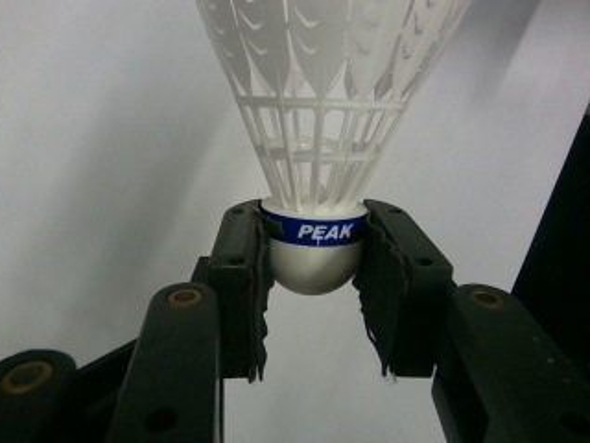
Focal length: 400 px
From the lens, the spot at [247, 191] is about 240 mm away.
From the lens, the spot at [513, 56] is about 274 mm away.
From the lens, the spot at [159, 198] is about 231 mm away.
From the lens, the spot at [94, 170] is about 224 mm away.
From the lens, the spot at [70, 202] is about 222 mm away.
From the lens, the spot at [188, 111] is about 235 mm away.
